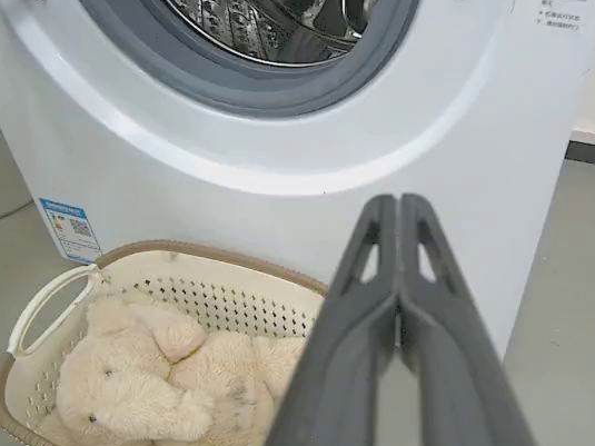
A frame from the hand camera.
1. Is the gap between the camera and the point at (x=385, y=67) smaller than 25 centimetres?
(1) Yes
(2) No
(2)
2. how far behind the point at (x=63, y=109), depth-wise, is the point at (x=67, y=254)?
(1) 37 centimetres
(2) 10 centimetres
(3) 5 centimetres
(4) 19 centimetres
(4)
3. How far off is the point at (x=172, y=396) from whoever took this picture?
(1) 12 centimetres
(2) 52 centimetres
(3) 25 centimetres
(2)
4. Out of the point at (x=19, y=374) and the point at (x=463, y=78), which one is the farther away?
(1) the point at (x=463, y=78)
(2) the point at (x=19, y=374)
(2)
5. If you measured straight from the point at (x=66, y=224) to the point at (x=463, y=78) with a ruler, what would you get?
(1) 6 centimetres
(2) 13 centimetres
(3) 55 centimetres
(4) 27 centimetres
(3)
6. Give me the depth of the point at (x=66, y=224).
(1) 75 centimetres
(2) 283 centimetres
(3) 146 centimetres
(1)
7. Roughly how far is the point at (x=67, y=254) from the point at (x=172, y=396) in the actual scene?
(1) 36 centimetres
(2) 18 centimetres
(1)
